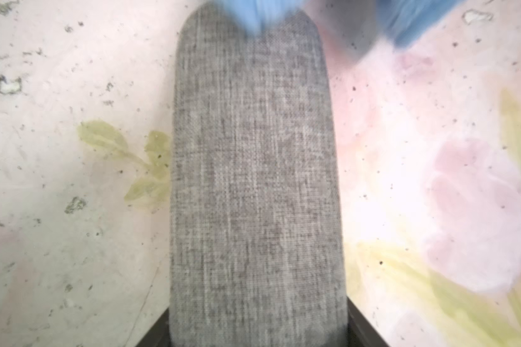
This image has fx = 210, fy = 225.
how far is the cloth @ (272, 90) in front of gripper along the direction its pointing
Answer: approx. 0.012 metres
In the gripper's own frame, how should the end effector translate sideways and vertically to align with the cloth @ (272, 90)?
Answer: right 0.003 metres and up 0.083 metres
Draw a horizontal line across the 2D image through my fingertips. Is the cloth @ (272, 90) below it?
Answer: no
